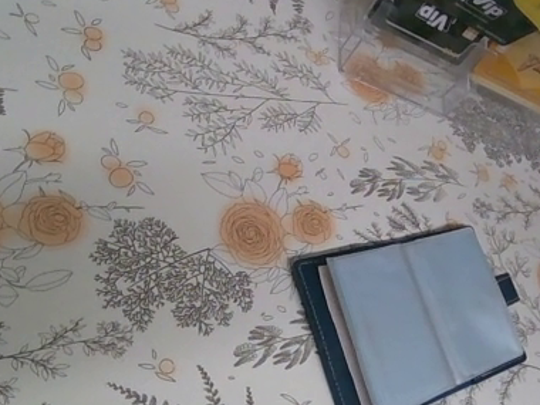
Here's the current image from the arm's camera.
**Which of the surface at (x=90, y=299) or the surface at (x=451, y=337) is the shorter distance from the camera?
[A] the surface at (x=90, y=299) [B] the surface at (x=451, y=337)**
[A]

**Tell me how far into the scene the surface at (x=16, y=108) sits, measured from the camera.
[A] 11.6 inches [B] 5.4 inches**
[A]

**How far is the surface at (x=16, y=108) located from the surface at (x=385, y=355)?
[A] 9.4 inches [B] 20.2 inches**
[A]

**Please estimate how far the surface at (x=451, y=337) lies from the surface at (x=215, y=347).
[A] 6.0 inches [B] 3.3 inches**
[A]

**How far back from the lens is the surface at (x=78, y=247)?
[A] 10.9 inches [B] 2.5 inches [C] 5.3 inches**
[A]

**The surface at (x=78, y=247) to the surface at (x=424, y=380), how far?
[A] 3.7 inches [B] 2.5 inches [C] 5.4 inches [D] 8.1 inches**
[D]

